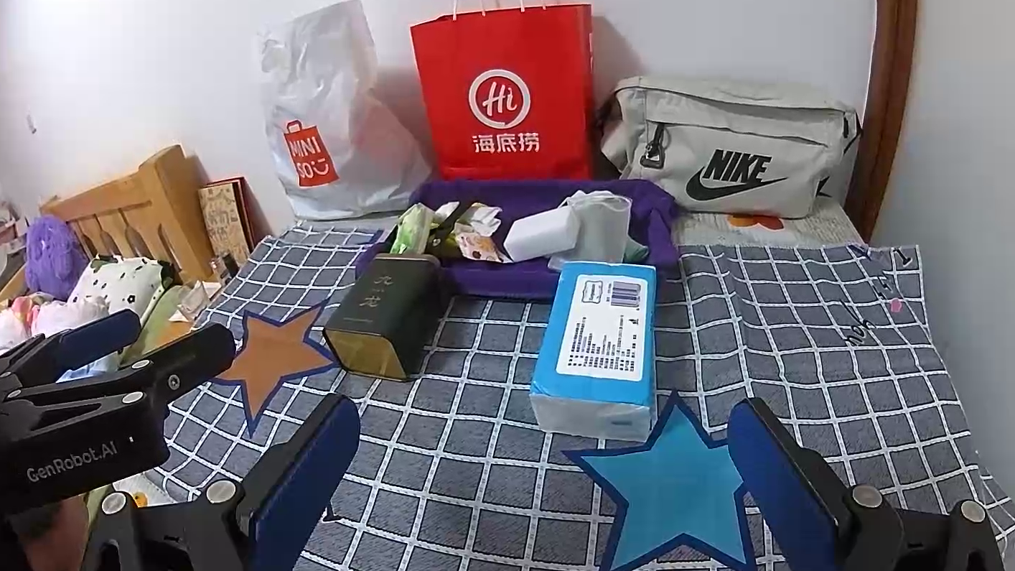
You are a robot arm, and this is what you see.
### For the blue star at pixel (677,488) to be kept by the crop, which half of the frame should be trimmed off, left or right?
Left

### Is the horizontal gap from the blue star to the left edge bigger than half the image width?
Yes

